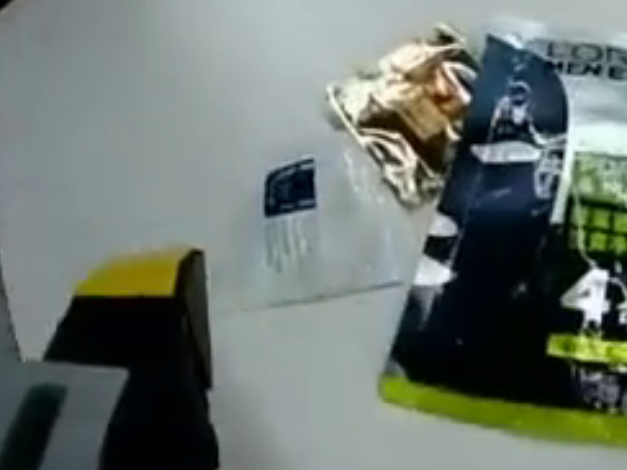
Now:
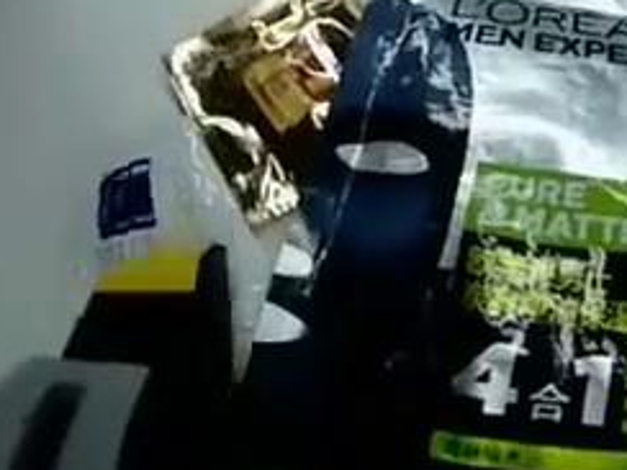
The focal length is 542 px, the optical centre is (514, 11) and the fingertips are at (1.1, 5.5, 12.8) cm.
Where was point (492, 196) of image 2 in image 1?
[585, 174]
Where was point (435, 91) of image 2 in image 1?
[540, 107]
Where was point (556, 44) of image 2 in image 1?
[623, 74]
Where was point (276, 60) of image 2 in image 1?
[416, 90]
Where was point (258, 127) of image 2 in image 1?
[405, 136]
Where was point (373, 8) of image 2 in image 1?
[489, 53]
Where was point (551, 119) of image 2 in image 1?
[623, 122]
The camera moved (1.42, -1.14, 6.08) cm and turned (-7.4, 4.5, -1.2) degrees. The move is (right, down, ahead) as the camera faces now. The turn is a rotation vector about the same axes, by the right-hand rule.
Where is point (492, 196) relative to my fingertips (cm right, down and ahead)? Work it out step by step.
Match in image 1: (585, 174)
Lens distortion: small
With the camera's turn undone = (585, 174) rotated by (7.4, -4.5, 1.2) degrees = (538, 100)
Disparity in y = 100 − 196 = -96 px
Pixels from centre = 100 − 11 = 89 px
Depth = (focal length × move down − pixels from centre × move ahead) ÷ disparity = (542 × (-1.14) − 89 × 6.08) ÷ (-96) = (-617.88 − 541.12) ÷ (-96) = -1159 ÷ (-96) = 12.1 cm
Right of the camera ≈ -0.5 cm
Down from the camera ≈ 4.3 cm
From the fingertips = (right, down, depth) − fingertips = (-0.5, 4.3, 12.1) − (1.1, 5.5, 12.8) = (-1.6, -1.2, -0.7) cm
Would closing now pinch that exact spot? maybe
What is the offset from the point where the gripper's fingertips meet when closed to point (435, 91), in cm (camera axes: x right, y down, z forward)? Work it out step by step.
Match in image 1: (540, 107)
Lens distortion: small
With the camera's turn undone = (540, 107) rotated by (7.4, -4.5, 1.2) degrees = (496, 36)
Disparity in x = 496 − 435 = 61 px
Pixels from centre = 496 − 514 = -18 px
Depth = (focal length × move right − pixels from centre × move ahead) ÷ disparity = (542 × 1.42 − (-18) × 6.08) ÷ 61 = (769.64 − (-109.44)) ÷ 61 = 879.08 ÷ 61 = 14.4 cm
Right of the camera = (x − centre x) × depth ÷ focal length = (435 − 514) × 14.4 ÷ 542 = -2.1 cm
Down from the camera = (y − centre y) × depth ÷ focal length = (91 − 11) × 14.4 ÷ 542 = 2.1 cm
From the fingertips = (right, down, depth) − fingertips = (-2.1, 2.1, 14.4) − (1.1, 5.5, 12.8) = (-3.2, -3.4, 1.6) cm
Would closing now pinch that exact spot? no
